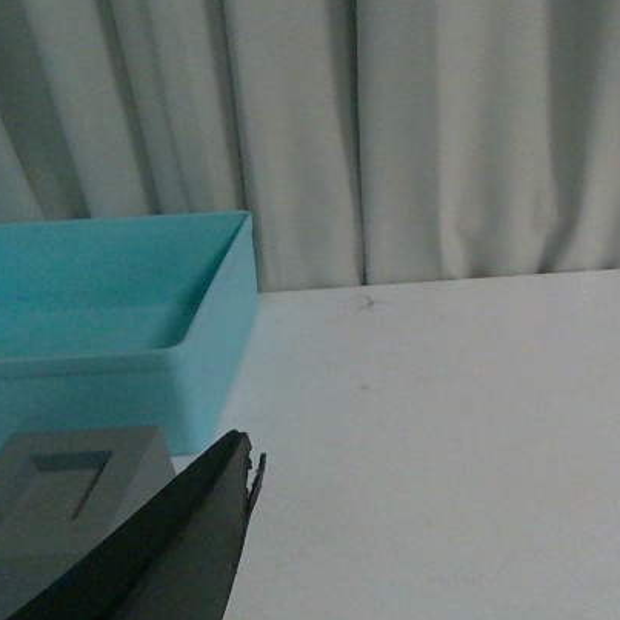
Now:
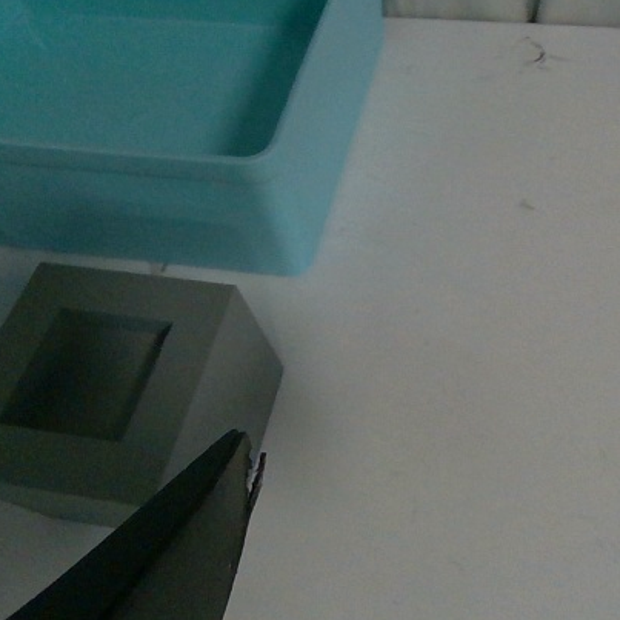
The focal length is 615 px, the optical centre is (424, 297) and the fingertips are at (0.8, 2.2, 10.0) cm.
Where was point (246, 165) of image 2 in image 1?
[165, 353]
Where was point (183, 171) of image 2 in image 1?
[117, 365]
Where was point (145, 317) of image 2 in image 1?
[92, 450]
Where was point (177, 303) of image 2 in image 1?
[116, 439]
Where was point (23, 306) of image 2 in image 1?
out of view
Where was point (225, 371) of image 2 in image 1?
[149, 482]
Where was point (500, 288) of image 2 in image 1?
[349, 438]
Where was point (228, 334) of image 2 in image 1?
[152, 456]
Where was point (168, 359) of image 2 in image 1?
[107, 475]
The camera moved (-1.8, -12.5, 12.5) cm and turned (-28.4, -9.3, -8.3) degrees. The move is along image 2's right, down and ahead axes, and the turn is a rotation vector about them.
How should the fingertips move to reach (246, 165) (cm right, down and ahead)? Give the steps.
Same point in image 1: (165, 353)
Lens distortion: small
Without the rotation = (165, 353) rotated by (28.4, 9.3, 8.3) degrees = (276, 6)
Shift in y = 6 - 165 = -159 px
Pixels from centre = 6 - 297 = -291 px
Depth = (focal length * move down - pixels from centre * move ahead) / shift = (615 * (-12.5) - (-291) * 12.5) / (-159) = (-7687.5 - (-3637.5)) / (-159) = -4050 / (-159) = 25.5 cm
Right of the camera = (x - centre x) * depth / focal length = (246 - 424) * 25.5 / 615 = -7.4 cm
Down from the camera = (y - centre y) * depth / focal length = (165 - 297) * 25.5 / 615 = -5.5 cm
Offset = (right, down, depth) - fingertips = (-7.4, -5.5, 25.5) - (0.8, 2.2, 10.0) = (-8.2, -7.7, 15.5) cm
Between the fingers? no
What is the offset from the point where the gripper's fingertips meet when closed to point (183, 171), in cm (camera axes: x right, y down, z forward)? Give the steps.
Same point in image 1: (117, 365)
Lens distortion: small
Without the rotation = (117, 365) rotated by (28.4, 9.3, 8.3) degrees = (230, 13)
Shift in y = 13 - 171 = -158 px
Pixels from centre = 13 - 297 = -284 px
Depth = (focal length * move down - pixels from centre * move ahead) / shift = (615 * (-12.5) - (-284) * 12.5) / (-158) = (-7687.5 - (-3550)) / (-158) = -4137.5 / (-158) = 26.2 cm
Right of the camera = (x - centre x) * depth / focal length = (183 - 424) * 26.2 / 615 = -10.3 cm
Down from the camera = (y - centre y) * depth / focal length = (171 - 297) * 26.2 / 615 = -5.4 cm
Offset = (right, down, depth) - fingertips = (-10.3, -5.4, 26.2) - (0.8, 2.2, 10.0) = (-11.1, -7.6, 16.2) cm
Between the fingers? no
